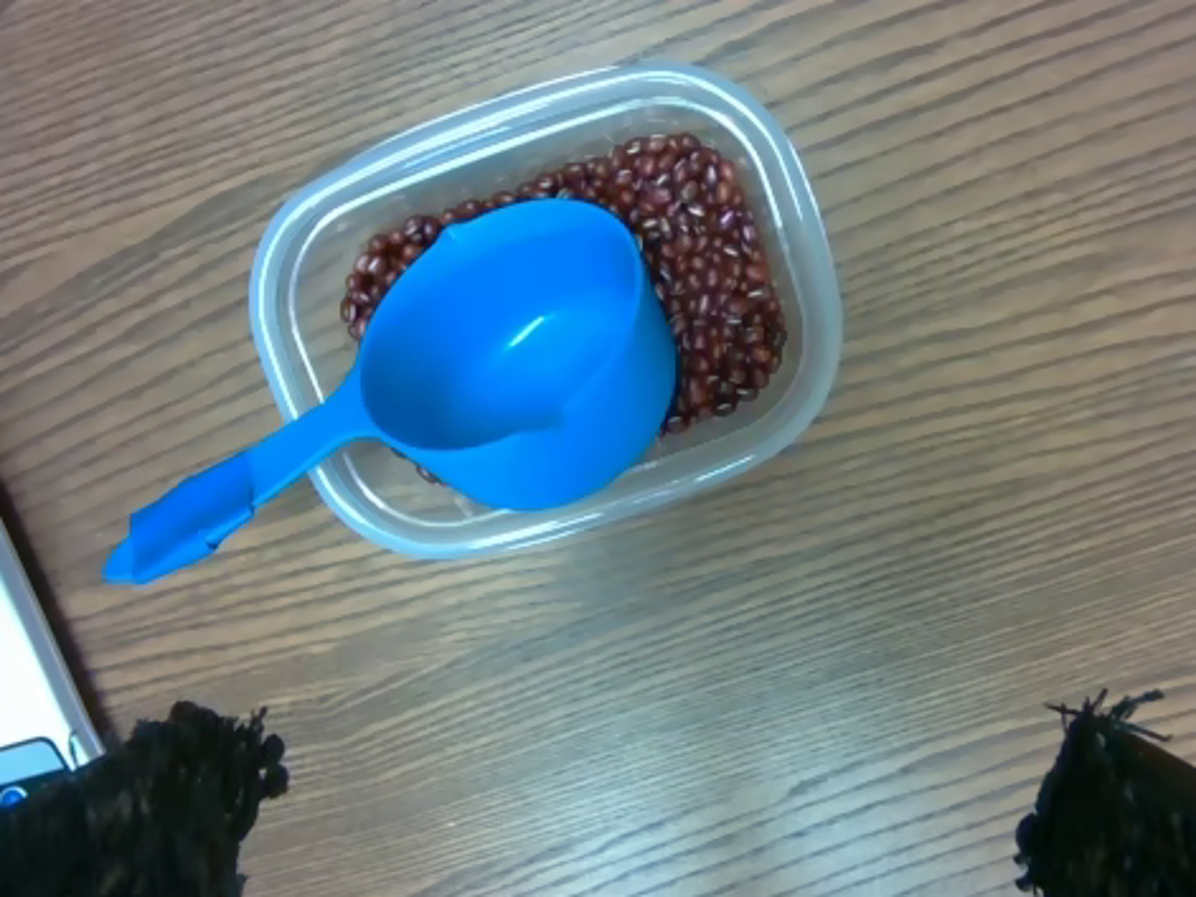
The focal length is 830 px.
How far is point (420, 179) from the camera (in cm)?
23.2
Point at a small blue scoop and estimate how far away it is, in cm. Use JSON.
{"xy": [509, 382], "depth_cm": 26.6}
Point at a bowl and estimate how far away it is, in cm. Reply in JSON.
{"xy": [465, 156], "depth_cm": 23.0}
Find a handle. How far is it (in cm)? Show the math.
Position in the image: (184, 524)
Edge pixels: (107, 578), (360, 404)
Apparent size = √((360 − 107)² + (578 − 404)²) = 307 px
True size ≈ 8.7 cm
Depth = focal length × true size / apparent size = 830 × 8.7 / 307 = 23.5 cm
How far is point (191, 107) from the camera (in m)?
0.289
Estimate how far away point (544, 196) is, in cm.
25.9
